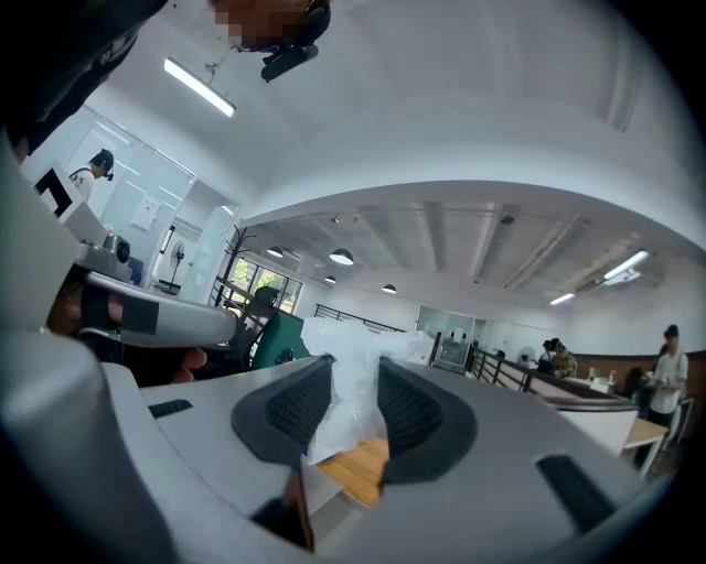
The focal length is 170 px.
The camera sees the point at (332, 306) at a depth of 6.9 meters.
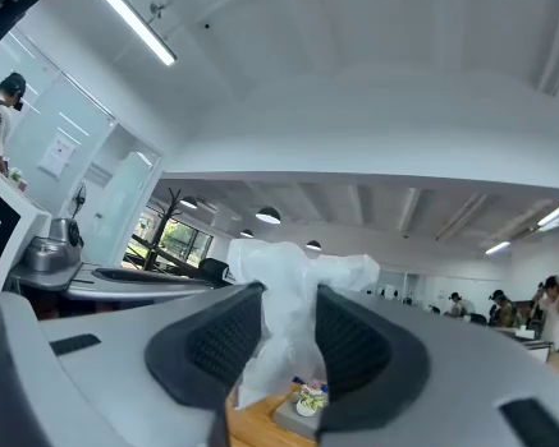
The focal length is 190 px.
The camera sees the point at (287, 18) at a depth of 1.4 meters.
